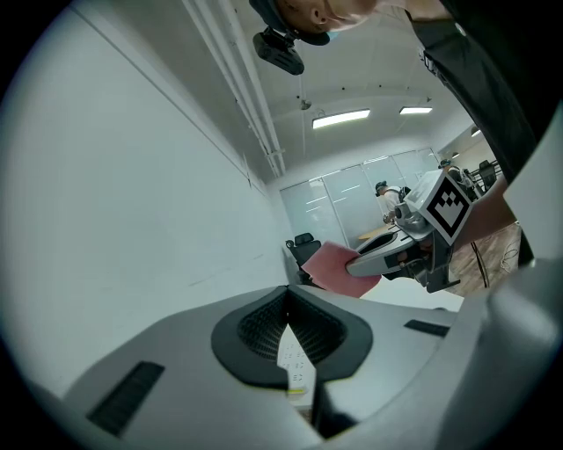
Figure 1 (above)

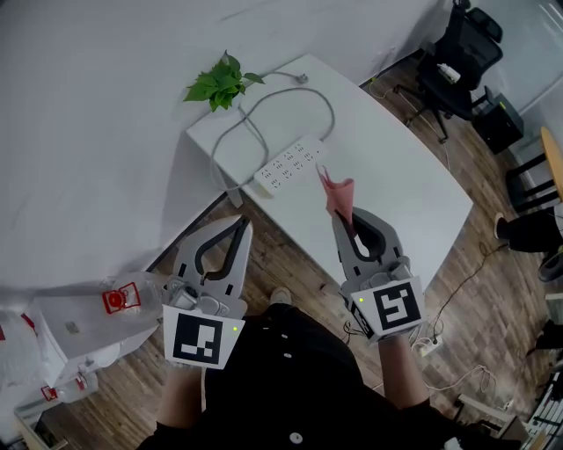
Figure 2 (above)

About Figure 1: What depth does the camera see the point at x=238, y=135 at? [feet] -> 7.0
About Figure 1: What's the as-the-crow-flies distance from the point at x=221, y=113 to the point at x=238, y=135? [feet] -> 2.0
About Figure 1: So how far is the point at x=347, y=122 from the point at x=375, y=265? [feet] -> 12.9
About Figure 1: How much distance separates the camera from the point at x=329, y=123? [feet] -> 6.8
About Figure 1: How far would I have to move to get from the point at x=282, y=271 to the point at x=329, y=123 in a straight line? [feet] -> 9.2
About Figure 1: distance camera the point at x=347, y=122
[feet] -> 8.8
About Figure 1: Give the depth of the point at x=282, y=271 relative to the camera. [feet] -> 6.8
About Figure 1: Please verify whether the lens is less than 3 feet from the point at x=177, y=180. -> yes
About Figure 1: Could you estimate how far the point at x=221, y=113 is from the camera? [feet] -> 5.1
